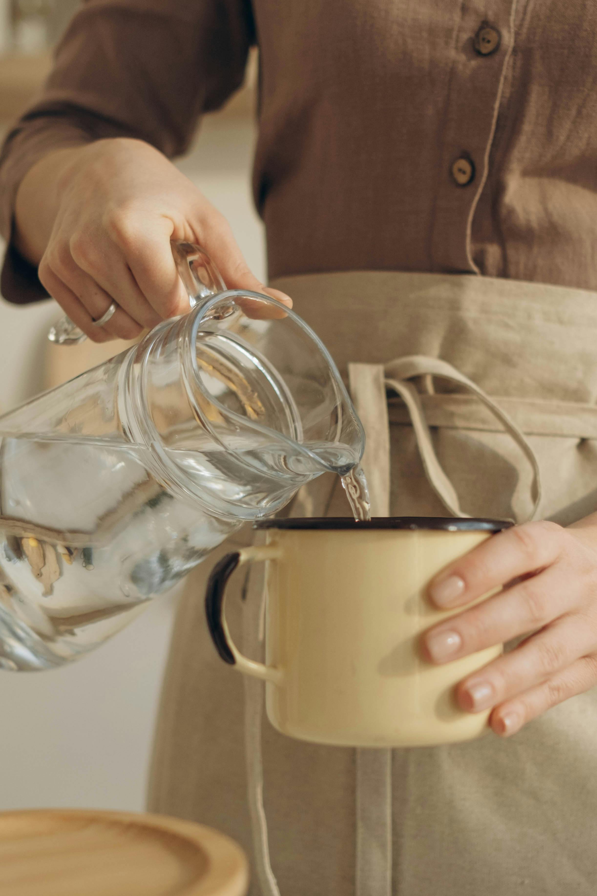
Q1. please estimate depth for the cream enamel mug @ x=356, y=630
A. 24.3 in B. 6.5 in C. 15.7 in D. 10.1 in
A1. C.

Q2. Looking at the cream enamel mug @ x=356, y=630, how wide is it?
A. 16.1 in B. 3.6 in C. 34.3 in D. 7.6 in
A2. B.

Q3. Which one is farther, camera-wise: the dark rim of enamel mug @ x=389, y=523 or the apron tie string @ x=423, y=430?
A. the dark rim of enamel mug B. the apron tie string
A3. B.

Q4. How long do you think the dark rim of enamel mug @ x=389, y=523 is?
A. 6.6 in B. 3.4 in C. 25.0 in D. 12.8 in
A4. B.

